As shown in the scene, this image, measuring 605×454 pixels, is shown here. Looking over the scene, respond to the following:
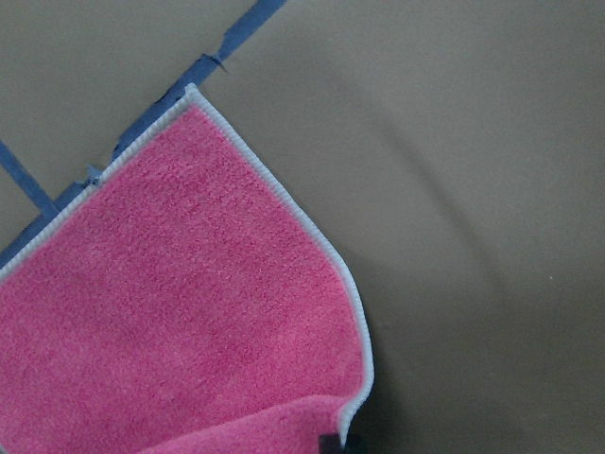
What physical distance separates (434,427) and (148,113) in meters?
0.23

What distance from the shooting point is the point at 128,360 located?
255 millimetres

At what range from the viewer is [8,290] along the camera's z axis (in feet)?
0.85

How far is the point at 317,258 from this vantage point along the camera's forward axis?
0.772ft

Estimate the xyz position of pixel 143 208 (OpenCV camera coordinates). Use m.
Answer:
(-0.089, -0.009, 0.241)

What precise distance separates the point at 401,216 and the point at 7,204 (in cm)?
22.6

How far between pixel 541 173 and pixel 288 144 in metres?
0.13

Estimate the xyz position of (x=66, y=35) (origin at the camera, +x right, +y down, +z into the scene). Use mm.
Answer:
(-130, -104, 238)

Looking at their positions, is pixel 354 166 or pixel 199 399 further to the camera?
pixel 199 399

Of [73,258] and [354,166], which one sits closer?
[354,166]

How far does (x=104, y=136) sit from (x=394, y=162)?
15.9 cm

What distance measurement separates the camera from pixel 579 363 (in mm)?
226

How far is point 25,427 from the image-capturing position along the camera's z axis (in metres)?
0.27

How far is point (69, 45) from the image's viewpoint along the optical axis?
9.40 inches

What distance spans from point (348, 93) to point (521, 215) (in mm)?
107

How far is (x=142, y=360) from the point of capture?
25.4 centimetres

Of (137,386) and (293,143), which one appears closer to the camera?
(293,143)

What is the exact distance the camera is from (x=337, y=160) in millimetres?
228

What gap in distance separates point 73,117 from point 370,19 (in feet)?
0.56

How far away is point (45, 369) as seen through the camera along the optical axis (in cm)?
26.2

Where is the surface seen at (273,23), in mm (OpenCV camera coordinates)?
(-15, -104, 224)
